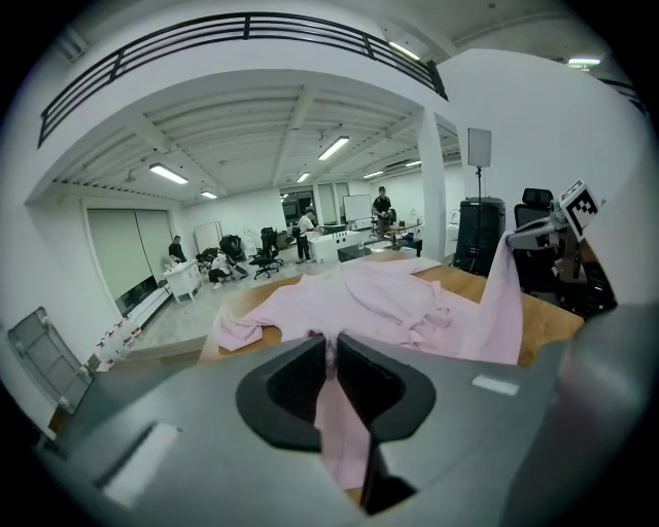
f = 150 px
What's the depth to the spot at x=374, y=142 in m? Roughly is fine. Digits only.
2.9
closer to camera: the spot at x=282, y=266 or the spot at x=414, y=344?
spot at x=414, y=344
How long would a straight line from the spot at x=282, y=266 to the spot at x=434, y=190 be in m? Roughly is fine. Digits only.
3.9
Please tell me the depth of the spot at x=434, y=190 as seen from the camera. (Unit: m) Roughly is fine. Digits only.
1.8
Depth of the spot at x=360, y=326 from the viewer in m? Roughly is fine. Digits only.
0.4
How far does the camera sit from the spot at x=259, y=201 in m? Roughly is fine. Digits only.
5.1
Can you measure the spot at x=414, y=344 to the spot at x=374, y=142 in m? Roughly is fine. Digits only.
4.0
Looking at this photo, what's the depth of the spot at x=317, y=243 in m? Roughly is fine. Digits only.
4.1
